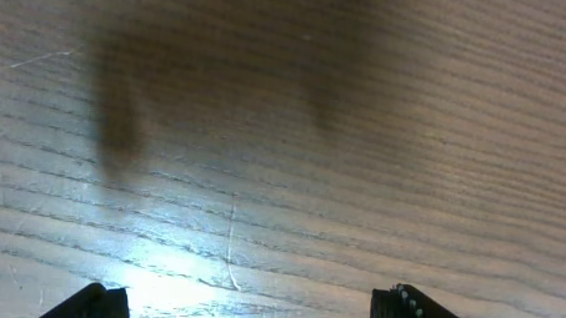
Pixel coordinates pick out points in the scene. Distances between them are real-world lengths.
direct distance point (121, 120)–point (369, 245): 101 millimeters
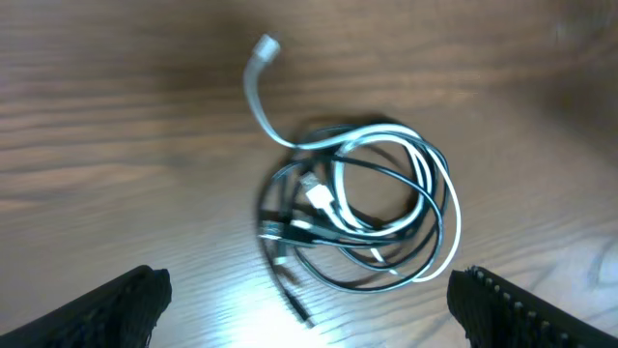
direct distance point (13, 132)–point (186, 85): 116 millimeters
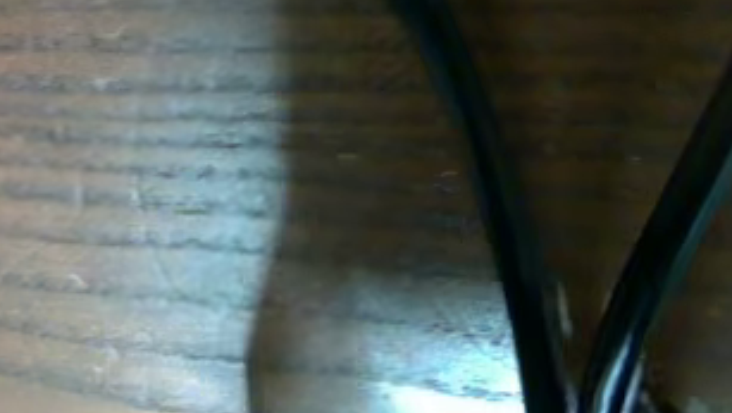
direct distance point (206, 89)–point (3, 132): 26 millimeters
